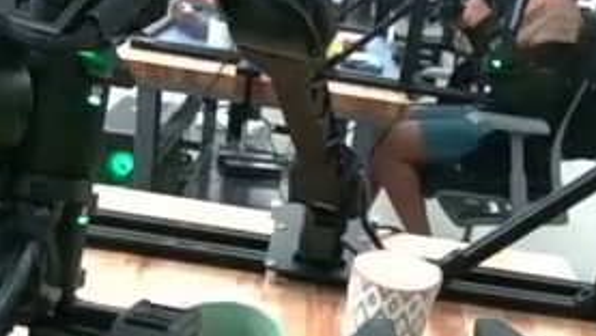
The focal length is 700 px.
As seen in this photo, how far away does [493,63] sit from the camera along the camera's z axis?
82.49 inches

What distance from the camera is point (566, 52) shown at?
82.31 inches

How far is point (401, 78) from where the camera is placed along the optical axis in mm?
2071

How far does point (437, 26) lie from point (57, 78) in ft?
6.549

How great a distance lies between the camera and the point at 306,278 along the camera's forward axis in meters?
0.828

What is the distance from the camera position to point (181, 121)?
249.4 centimetres

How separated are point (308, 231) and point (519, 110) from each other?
1459 mm

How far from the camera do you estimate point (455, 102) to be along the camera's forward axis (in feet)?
6.846

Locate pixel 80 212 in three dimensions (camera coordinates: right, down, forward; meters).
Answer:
(-0.105, 0.022, 0.353)

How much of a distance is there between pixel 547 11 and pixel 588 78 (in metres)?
0.241

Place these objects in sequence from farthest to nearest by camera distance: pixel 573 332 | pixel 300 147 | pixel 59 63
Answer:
1. pixel 573 332
2. pixel 300 147
3. pixel 59 63

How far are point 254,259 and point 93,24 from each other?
55.1 cm

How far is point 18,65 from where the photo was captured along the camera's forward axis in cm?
31.6

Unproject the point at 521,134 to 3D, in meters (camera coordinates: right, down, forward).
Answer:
(0.662, -0.099, 2.015)

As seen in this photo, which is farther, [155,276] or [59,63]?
[155,276]

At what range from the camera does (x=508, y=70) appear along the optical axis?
2.097 metres

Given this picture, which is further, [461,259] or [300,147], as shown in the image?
[461,259]

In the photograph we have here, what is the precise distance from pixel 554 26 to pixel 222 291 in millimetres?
1669

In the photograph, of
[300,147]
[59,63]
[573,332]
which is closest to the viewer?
[59,63]

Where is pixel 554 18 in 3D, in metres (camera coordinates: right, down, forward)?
(0.786, -0.458, 2.102)

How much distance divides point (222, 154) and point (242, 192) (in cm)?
22.6

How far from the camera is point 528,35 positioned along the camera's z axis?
2123 millimetres
